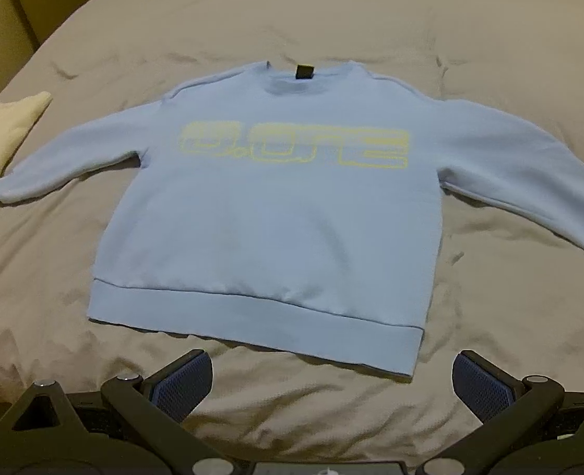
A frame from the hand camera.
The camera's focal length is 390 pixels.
For this image, determine the depth of the surface at (253, 199). Answer in mm. A rough figure will do. Just the number. 571
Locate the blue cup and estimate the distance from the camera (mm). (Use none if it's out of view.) none
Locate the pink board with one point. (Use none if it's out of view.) none
Where in the image can you see a light blue sweatshirt? (Use none if it's out of view.) (270, 225)
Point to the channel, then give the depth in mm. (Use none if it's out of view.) none
